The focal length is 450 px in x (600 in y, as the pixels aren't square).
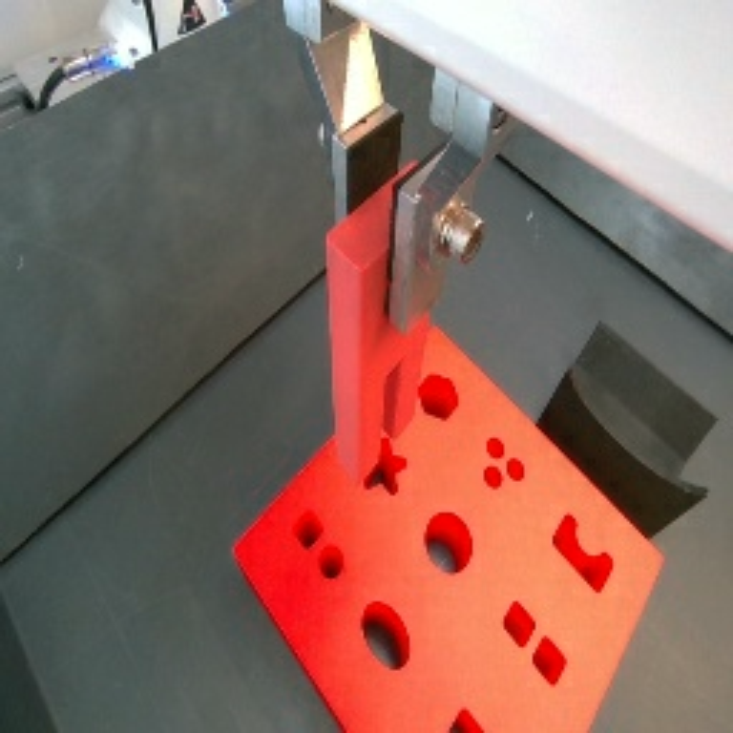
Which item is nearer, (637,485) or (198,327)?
(637,485)

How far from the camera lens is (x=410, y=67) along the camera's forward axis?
0.534m

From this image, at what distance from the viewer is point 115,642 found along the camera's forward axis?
33.5cm

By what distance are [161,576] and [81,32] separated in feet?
2.348

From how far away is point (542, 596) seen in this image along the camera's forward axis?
31.6cm

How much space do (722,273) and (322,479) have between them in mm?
464

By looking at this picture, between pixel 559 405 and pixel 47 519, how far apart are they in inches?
17.32

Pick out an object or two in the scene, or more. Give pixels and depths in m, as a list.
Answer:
- flat red block (290,516): 0.331 m

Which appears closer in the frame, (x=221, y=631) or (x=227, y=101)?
(x=221, y=631)

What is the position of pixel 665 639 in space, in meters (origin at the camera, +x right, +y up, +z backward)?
(0.244, -0.161, -0.351)

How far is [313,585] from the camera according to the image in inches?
12.26

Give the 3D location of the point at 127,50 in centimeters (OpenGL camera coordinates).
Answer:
(-36.9, 38.4, -71.1)

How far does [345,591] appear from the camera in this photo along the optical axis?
0.311 m

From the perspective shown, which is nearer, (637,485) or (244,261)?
(637,485)

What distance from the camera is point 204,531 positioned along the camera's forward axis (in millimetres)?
373

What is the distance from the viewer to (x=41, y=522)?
0.362m

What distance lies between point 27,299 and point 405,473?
311mm

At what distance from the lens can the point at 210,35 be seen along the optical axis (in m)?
0.403
